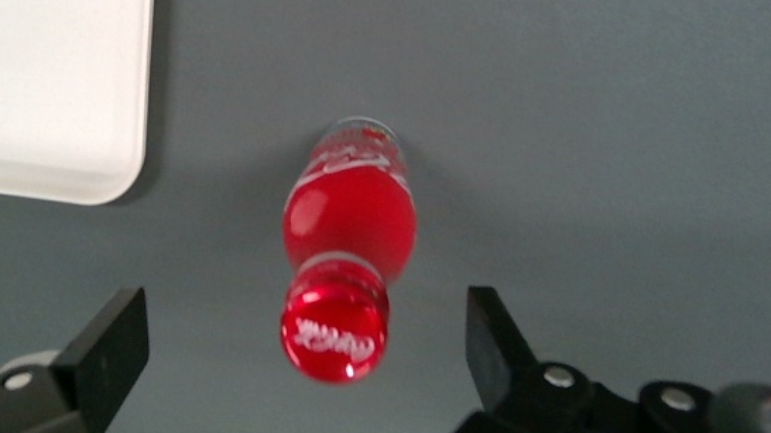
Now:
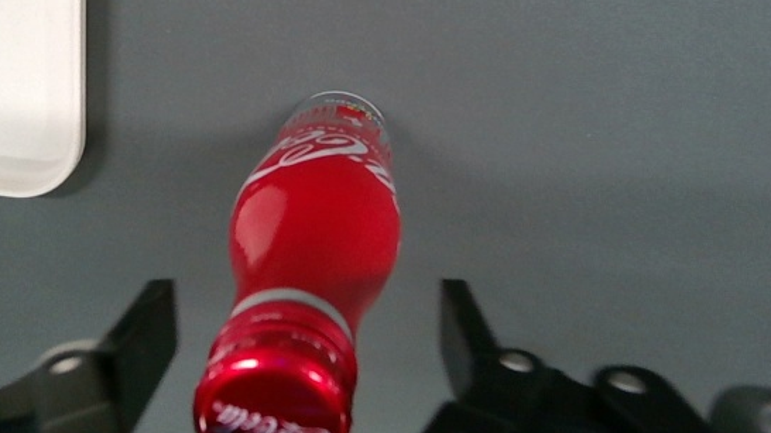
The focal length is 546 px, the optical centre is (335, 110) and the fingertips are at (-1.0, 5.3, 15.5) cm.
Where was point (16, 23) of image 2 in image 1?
[91, 56]
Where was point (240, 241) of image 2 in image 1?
[294, 229]
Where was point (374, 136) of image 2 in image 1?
[394, 154]
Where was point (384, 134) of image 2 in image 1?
[401, 154]
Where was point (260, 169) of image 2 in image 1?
[306, 175]
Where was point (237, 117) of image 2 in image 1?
[275, 139]
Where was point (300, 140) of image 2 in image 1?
[336, 153]
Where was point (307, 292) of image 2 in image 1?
[354, 255]
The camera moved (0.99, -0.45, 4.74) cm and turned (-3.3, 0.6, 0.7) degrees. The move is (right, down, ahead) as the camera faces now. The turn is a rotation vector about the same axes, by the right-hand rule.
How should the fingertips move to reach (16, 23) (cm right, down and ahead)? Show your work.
Same point in image 1: (91, 56)
Lens distortion: small
Without the rotation = (91, 56) rotated by (3.3, -0.6, -0.7) degrees = (81, 27)
Shift in x = 81 - 16 = 65 px
Pixels from centre = 81 - 335 = -254 px
Depth = (focal length * move right - pixels from centre * move ahead) / shift = (546 * 0.99 - (-254) * 4.74) / 65 = (540.54 - (-1203.96)) / 65 = 1744.5 / 65 = 26.8 cm
Right of the camera ≈ -15.9 cm
Down from the camera ≈ -4.3 cm
From the fingertips = (right, down, depth) - fingertips = (-15.9, -4.3, 26.8) - (-1.0, 5.3, 15.5) = (-14.9, -9.6, 11.3) cm
Between the fingers? no
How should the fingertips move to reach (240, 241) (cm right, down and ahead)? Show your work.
Same point in image 1: (294, 229)
Lens distortion: small
Without the rotation = (294, 229) rotated by (3.3, -0.6, -0.7) degrees = (290, 197)
Shift in x = 290 - 240 = 50 px
Pixels from centre = 290 - 335 = -45 px
Depth = (focal length * move right - pixels from centre * move ahead) / shift = (546 * 0.99 - (-45) * 4.74) / 50 = (540.54 - (-213.3)) / 50 = 753.84 / 50 = 15.1 cm
Right of the camera = (x - centre x) * depth / focal length = (240 - 335) * 15.1 / 546 = -2.6 cm
Down from the camera = (y - centre y) * depth / focal length = (241 - 110) * 15.1 / 546 = 3.6 cm
From the fingertips = (right, down, depth) - fingertips = (-2.6, 3.6, 15.1) - (-1.0, 5.3, 15.5) = (-1.6, -1.7, -0.4) cm
Between the fingers? maybe
